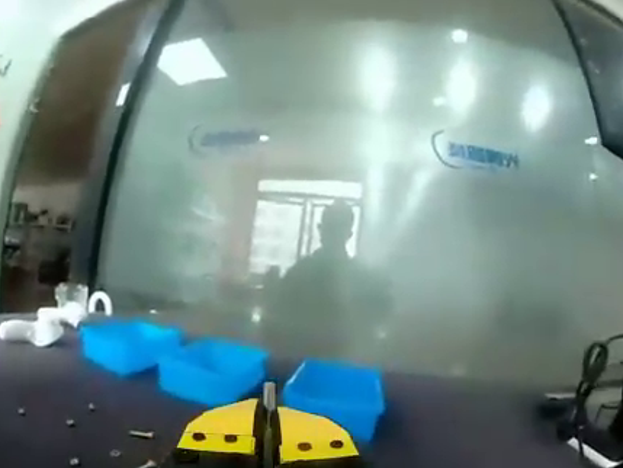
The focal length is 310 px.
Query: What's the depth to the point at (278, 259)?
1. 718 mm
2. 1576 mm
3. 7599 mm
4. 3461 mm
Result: 1
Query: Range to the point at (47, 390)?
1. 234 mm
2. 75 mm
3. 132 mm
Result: 1
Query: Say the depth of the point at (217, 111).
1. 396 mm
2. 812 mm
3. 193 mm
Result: 2
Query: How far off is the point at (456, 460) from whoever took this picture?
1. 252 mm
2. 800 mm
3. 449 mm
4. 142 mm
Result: 1
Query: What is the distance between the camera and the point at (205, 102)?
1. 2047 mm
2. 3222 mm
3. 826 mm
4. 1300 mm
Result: 3
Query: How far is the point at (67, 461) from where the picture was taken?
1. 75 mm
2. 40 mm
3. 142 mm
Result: 3
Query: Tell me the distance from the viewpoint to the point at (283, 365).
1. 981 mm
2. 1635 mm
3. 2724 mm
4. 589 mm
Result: 4
